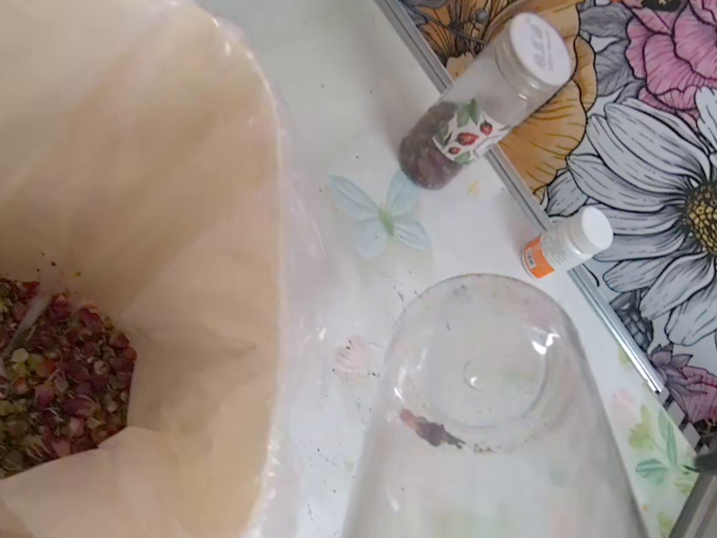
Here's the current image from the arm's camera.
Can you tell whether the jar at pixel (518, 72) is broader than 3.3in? no
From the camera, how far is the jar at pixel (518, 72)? 0.48m
